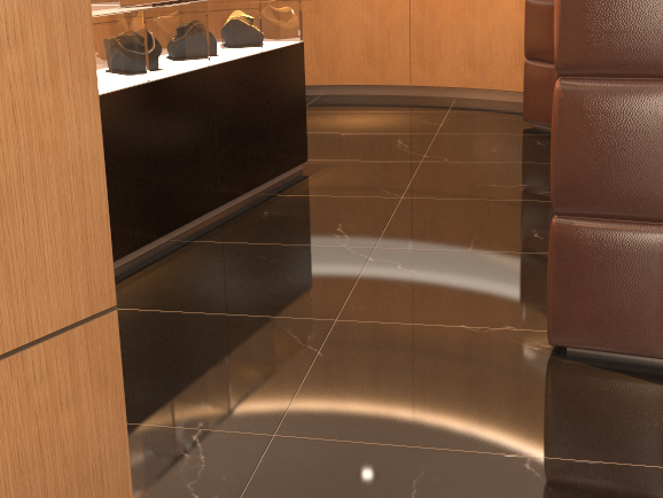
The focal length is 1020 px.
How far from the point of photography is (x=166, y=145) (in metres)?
5.13

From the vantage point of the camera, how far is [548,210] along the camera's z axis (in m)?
5.65

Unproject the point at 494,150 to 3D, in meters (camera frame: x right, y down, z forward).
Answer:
(1.15, -0.69, 7.21)

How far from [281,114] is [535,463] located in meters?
3.77

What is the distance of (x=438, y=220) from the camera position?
551cm

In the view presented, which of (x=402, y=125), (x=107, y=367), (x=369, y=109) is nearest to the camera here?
(x=107, y=367)

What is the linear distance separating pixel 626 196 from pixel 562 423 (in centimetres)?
81

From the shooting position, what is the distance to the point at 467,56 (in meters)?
9.33

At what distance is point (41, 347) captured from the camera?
152cm

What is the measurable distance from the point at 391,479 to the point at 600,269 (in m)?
1.15

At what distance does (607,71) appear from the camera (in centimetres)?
340

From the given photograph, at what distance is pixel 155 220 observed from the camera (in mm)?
5093

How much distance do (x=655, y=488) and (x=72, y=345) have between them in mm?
1903

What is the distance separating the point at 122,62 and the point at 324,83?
5.34 m

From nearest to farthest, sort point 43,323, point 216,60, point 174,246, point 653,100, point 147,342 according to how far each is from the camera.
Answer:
point 43,323, point 653,100, point 147,342, point 174,246, point 216,60

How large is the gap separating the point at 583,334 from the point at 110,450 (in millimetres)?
2366

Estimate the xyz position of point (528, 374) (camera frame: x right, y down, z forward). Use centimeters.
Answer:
(68, 43, 360)

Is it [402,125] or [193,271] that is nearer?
[193,271]

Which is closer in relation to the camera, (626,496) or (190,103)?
(626,496)

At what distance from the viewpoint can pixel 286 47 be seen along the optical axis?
635 centimetres

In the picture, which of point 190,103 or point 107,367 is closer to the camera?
point 107,367

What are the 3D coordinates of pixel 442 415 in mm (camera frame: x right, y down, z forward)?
(353, 534, 3316)

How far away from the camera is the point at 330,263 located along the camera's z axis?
4855 millimetres
